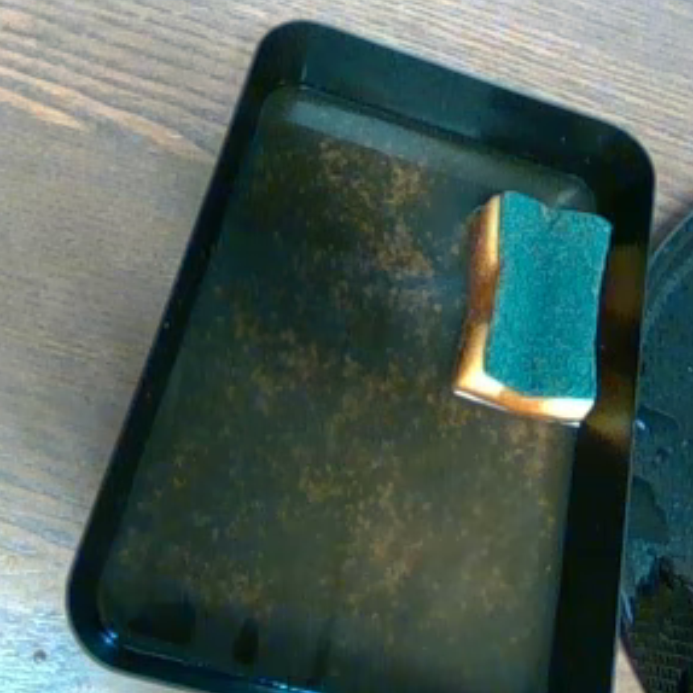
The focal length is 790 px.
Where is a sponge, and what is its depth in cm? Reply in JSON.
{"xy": [539, 245], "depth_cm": 33.6}
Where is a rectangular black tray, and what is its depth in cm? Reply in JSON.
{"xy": [351, 551], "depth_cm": 30.0}
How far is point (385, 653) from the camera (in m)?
0.29
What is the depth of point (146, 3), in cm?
37.8
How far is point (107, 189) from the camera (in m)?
0.34
